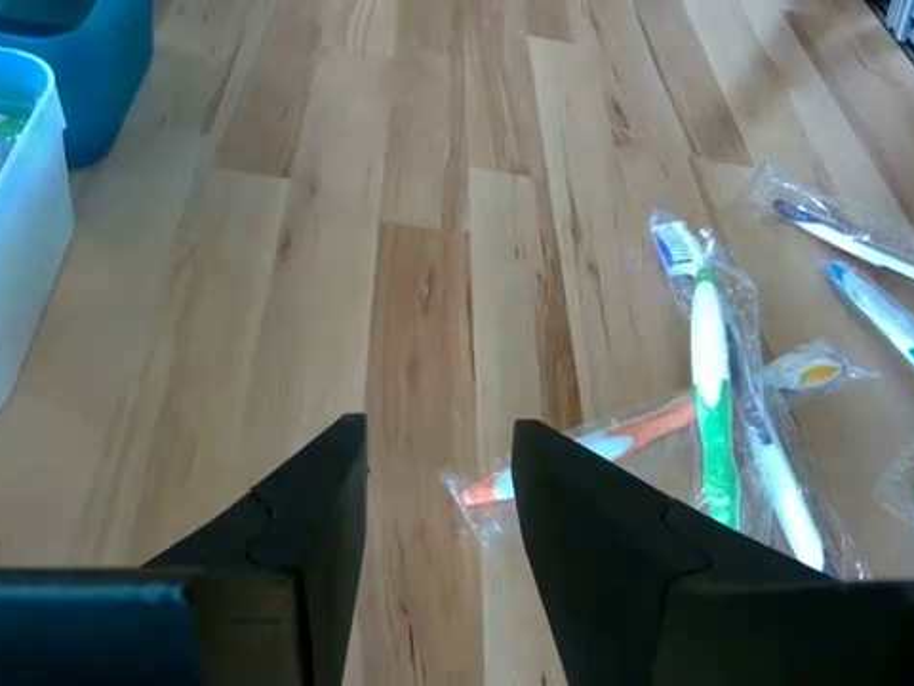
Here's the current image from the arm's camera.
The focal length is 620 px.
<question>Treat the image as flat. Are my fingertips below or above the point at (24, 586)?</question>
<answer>The fingertips appear above the point at (24, 586) in the image.</answer>
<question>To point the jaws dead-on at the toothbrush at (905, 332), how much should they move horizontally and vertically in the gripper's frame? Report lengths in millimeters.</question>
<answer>It's 238 mm right and 37 mm down.</answer>
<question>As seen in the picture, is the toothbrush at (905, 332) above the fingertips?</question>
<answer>Yes.</answer>
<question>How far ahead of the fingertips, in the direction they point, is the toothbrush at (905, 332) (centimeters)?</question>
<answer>Close to 18.2 cm.</answer>
